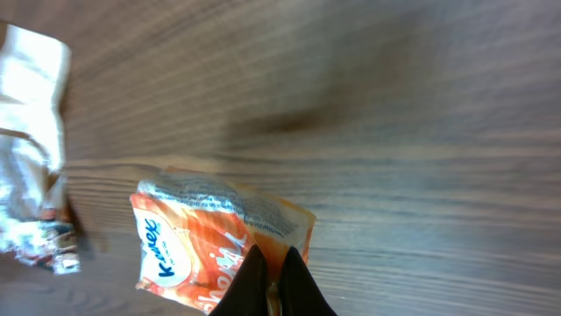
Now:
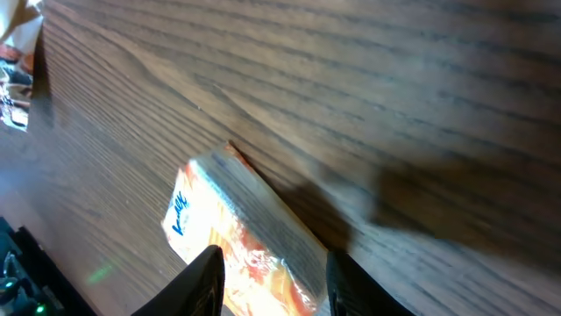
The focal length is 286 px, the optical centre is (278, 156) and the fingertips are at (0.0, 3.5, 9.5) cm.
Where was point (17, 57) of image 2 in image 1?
[54, 214]
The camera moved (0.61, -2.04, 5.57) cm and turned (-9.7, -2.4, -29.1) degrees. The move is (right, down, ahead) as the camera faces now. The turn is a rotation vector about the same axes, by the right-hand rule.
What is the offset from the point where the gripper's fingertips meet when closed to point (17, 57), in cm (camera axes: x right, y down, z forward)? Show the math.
Same point in image 1: (54, 214)
Lens distortion: small
Without the rotation = (54, 214) rotated by (9.7, 2.4, 29.1) degrees = (82, 55)
Disparity in x = 82 − 17 = 65 px
Pixels from centre = 82 − 278 = -196 px
Depth = (focal length × move right − pixels from centre × move ahead) / disparity = (286 × 0.61 − (-196) × 5.57) / 65 = (174.46 − (-1091.72)) / 65 = 1266.18 / 65 = 19.5 cm
Right of the camera ≈ -18.0 cm
Down from the camera ≈ -6.8 cm
From the fingertips = (right, down, depth) − fingertips = (-18.0, -6.8, 19.5) − (0.0, 3.5, 9.5) = (-18.0, -10.3, 10.0) cm
Is that point where the fingertips would close? no
